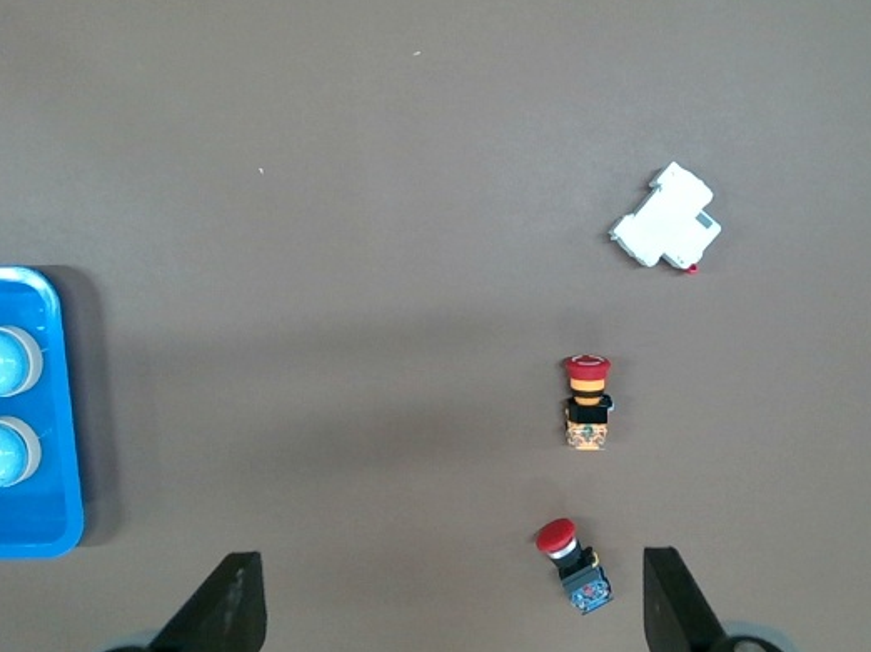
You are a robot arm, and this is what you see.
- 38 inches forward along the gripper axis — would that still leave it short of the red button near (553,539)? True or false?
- False
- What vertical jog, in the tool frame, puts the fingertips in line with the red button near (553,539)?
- 6.8 inches down
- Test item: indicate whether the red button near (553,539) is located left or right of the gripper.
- Right
